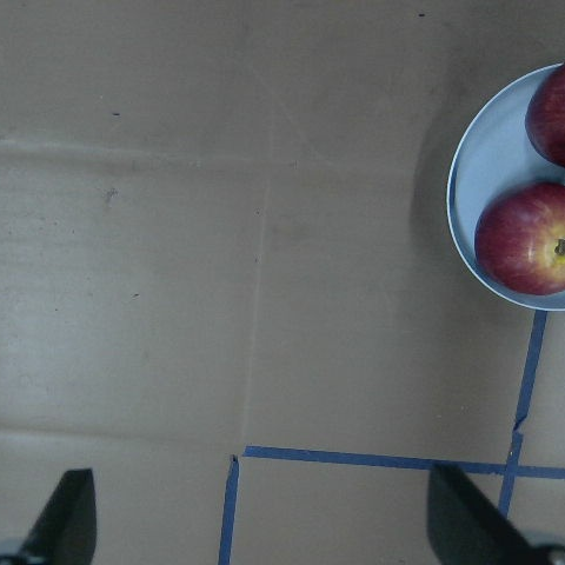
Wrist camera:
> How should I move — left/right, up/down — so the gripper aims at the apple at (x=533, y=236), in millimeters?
196 mm to the right; 68 mm up
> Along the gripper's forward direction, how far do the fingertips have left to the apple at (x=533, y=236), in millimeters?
approx. 212 mm
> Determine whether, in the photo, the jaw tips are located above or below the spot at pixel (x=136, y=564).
above
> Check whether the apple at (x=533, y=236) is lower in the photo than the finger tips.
no
